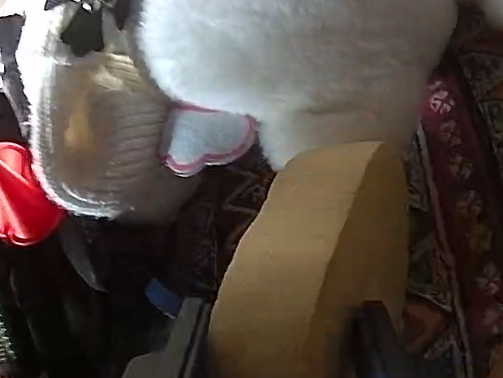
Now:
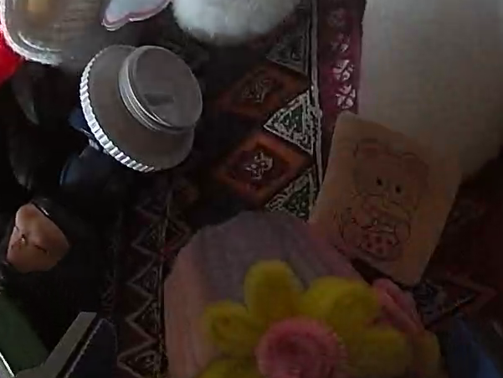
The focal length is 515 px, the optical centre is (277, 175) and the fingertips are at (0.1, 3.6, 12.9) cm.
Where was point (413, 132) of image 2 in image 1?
out of view
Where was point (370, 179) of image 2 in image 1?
out of view
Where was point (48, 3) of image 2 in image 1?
[92, 143]
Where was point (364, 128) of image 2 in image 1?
out of view
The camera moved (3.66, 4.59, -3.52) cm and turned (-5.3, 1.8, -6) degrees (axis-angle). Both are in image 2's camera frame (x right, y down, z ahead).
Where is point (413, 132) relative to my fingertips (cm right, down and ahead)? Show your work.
Match in image 1: out of view, so can't triangulate
Depth by eye ≈ 14.9 cm
Right of the camera ≈ 4.1 cm
Down from the camera ≈ -1.3 cm
Offset = (right, down, depth) − fingertips = (4.1, -1.3, 14.9) − (0.1, 3.6, 12.9) = (4.0, -4.9, 2.0) cm
Between the fingers? no
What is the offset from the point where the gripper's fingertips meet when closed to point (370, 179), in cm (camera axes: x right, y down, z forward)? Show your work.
Match in image 1: out of view, so can't triangulate
Depth by eye ≈ 16.0 cm
Right of the camera = (x − centre x) × depth ÷ focal length = (370 − 277) × 16.0 ÷ 515 = 2.9 cm
Down from the camera = (y − centre y) × depth ÷ focal length = (179 − 175) × 16.0 ÷ 515 = 0.1 cm
Offset = (right, down, depth) − fingertips = (2.9, 0.1, 16.0) − (0.1, 3.6, 12.9) = (2.8, -3.5, 3.1) cm
Between the fingers? no
